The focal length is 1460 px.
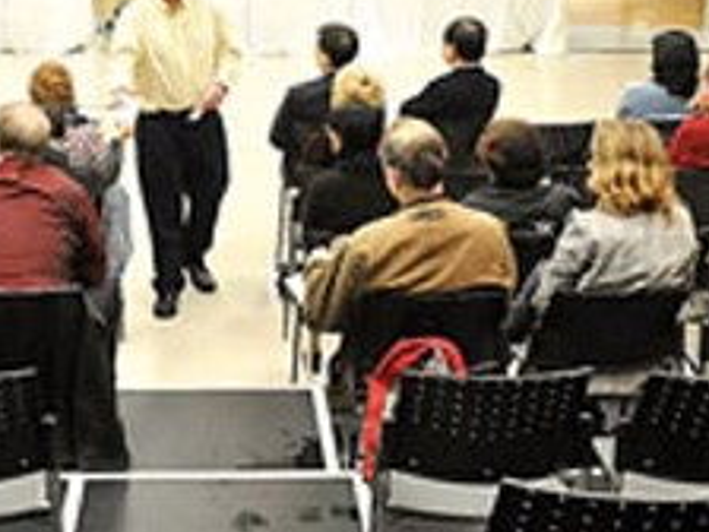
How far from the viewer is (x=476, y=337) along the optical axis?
4.21 m

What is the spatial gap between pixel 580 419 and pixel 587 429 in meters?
0.06

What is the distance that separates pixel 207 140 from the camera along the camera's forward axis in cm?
631

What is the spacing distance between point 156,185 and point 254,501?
2127mm

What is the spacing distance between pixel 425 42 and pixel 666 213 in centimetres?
765

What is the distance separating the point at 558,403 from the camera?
3.70m

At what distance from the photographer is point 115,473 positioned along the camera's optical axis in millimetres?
4649

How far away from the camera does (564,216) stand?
4.93 m

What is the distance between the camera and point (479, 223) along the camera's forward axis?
167 inches

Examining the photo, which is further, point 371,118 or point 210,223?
point 210,223

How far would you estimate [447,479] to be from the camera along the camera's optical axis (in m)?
3.78

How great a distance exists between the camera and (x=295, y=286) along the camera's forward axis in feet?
16.9

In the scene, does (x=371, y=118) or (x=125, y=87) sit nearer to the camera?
(x=371, y=118)

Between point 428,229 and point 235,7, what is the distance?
782 centimetres

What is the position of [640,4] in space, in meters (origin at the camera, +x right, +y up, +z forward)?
(2.98, 2.74, 15.57)

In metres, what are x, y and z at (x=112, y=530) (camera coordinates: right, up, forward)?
(-0.72, -0.79, 4.33)

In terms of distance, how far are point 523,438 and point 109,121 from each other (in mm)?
2918

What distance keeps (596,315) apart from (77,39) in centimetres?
833

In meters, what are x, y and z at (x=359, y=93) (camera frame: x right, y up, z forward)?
(0.01, 0.64, 5.38)

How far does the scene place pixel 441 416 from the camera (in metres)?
3.68
